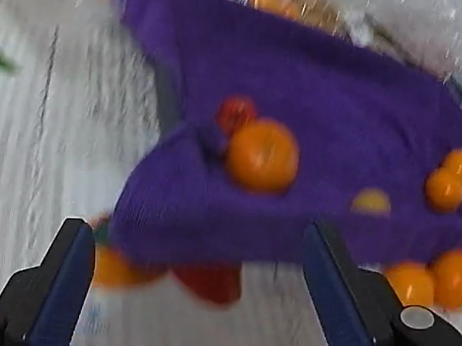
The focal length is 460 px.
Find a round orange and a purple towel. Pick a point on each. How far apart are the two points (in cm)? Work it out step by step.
Round orange: pixel (262, 151), depth ≈ 23.6 cm
Purple towel: pixel (369, 121), depth ≈ 37.2 cm
Difference across the image ≈ 11.3 cm
Depth difference = 37.2 - 23.6 = 13.6 cm
Distance = √(difference across the image² + depth difference²) = √(11.3² + 13.6²) = 17.7 cm
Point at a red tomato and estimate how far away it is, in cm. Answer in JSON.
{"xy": [236, 110], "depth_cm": 27.3}
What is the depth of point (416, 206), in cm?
30.7
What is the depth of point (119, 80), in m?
0.284
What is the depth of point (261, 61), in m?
0.369
